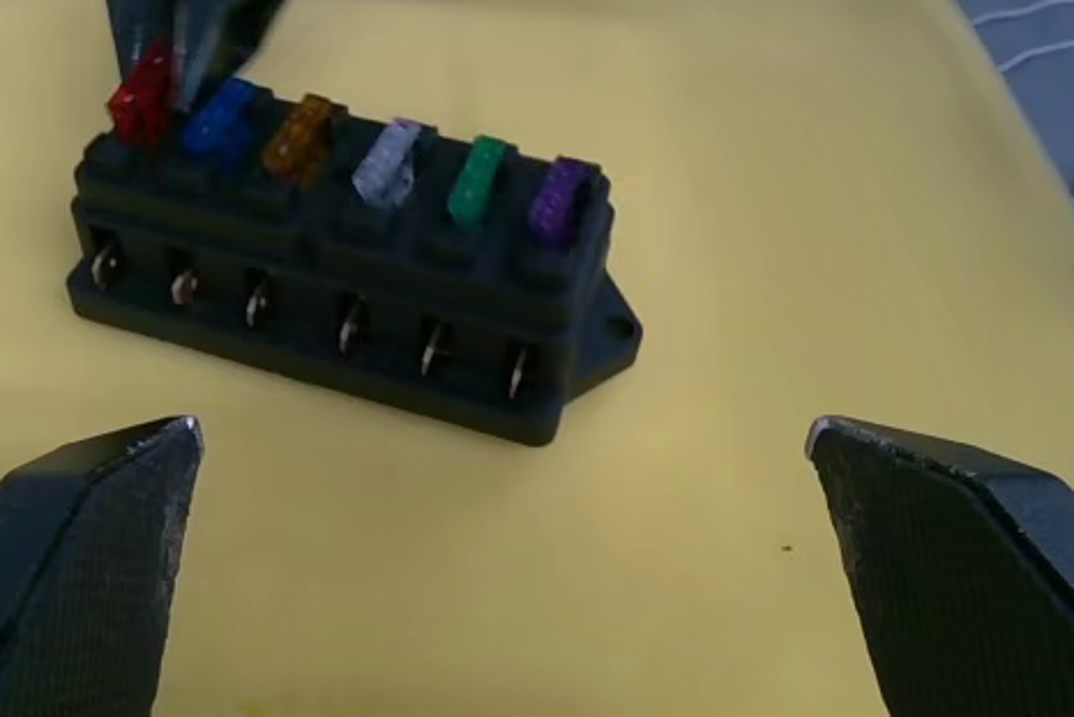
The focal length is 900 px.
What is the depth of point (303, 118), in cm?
16.2
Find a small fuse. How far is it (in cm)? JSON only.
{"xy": [383, 180], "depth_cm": 15.4}
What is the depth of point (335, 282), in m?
0.157
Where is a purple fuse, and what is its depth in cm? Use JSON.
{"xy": [551, 210], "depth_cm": 15.3}
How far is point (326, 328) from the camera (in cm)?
16.4
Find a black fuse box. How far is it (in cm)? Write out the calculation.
Position in the image: (480, 326)
Edges: (77, 185), (639, 326)
Apparent size = sqrt((639 - 77)^2 + (326 - 185)^2) = 579 px
Actual size ≈ 10.8 cm
Distance = focal length * actual size / apparent size = 900 * 10.8 / 579 = 16.8 cm
